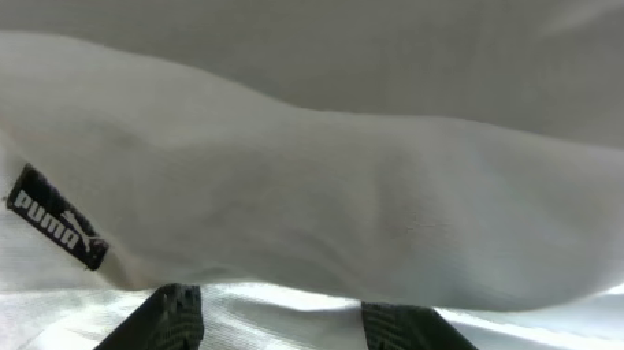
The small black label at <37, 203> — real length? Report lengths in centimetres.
2.5 cm

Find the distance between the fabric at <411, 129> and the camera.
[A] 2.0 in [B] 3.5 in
B

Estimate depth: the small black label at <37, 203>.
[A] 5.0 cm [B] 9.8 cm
B

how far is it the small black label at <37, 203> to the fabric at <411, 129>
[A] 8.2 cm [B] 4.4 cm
A

